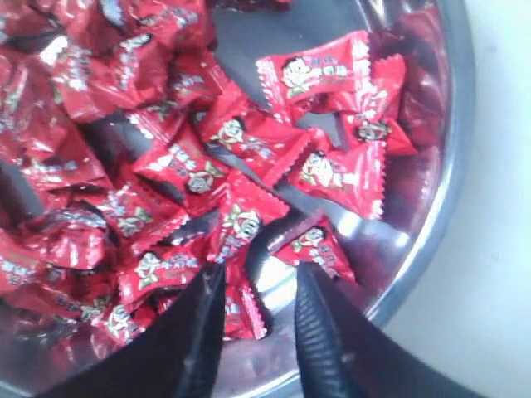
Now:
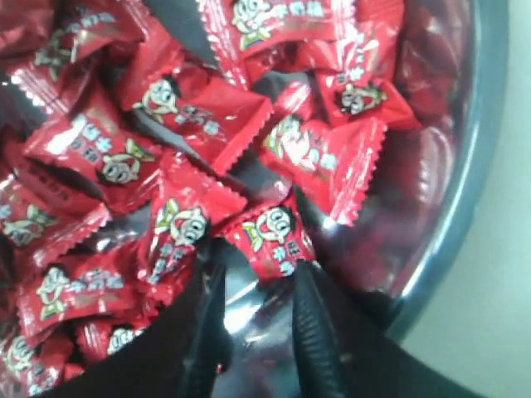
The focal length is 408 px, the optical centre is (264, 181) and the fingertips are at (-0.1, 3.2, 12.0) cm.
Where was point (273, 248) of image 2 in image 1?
[309, 249]
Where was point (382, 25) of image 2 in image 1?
[390, 81]
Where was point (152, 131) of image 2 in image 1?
[221, 157]
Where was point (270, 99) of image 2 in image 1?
[307, 132]
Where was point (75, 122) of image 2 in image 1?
[171, 149]
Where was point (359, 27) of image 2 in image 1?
[373, 82]
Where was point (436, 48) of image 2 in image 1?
[430, 96]
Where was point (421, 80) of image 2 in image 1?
[418, 119]
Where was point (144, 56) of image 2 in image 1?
[221, 104]
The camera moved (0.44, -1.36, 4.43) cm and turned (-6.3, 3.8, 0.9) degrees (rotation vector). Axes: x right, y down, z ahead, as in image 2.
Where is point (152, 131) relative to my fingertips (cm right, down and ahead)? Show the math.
Same point in image 1: (221, 157)
Lens distortion: small
Corrected for the turn = (221, 157) rotated by (6.3, -3.8, -0.9) degrees = (192, 112)
Shift in x = 192 − 152 = 40 px
Pixels from centre = 192 − 264 = -72 px
Depth = (focal length × move right − pixels from centre × move ahead) ÷ shift = (408 × 0.44 − (-72) × 4.43) ÷ 40 = (179.52 − (-318.96)) ÷ 40 = 498.48 ÷ 40 = 12.5 cm
Right of the camera = (x − centre x) × depth ÷ focal length = (152 − 264) × 12.5 ÷ 408 = -3.4 cm
Down from the camera = (y − centre y) × depth ÷ focal length = (131 − 181) × 12.5 ÷ 408 = -1.5 cm
Offset = (right, down, depth) − fingertips = (-3.4, -1.5, 12.5) − (-0.1, 3.2, 12.0) = (-3.3, -4.7, 0.5) cm
Is that point where the fingertips would close? no
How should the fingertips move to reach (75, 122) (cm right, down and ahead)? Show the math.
Same point in image 1: (171, 149)
Lens distortion: small
Corrected for the turn = (171, 149) rotated by (6.3, -3.8, -0.9) degrees = (140, 104)
Shift in x = 140 − 75 = 65 px
Pixels from centre = 140 − 264 = -124 px
Depth = (focal length × move right − pixels from centre × move ahead) ÷ shift = (408 × 0.44 − (-124) × 4.43) ÷ 65 = (179.52 − (-549.32)) ÷ 65 = 728.84 ÷ 65 = 11.2 cm
Right of the camera = (x − centre x) × depth ÷ focal length = (75 − 264) × 11.2 ÷ 408 = -5.2 cm
Down from the camera = (y − centre y) × depth ÷ focal length = (122 − 181) × 11.2 ÷ 408 = -1.6 cm
Offset = (right, down, depth) − fingertips = (-5.2, -1.6, 11.2) − (-0.1, 3.2, 12.0) = (-5.1, -4.8, -0.8) cm
Is that point where the fingertips would close? no
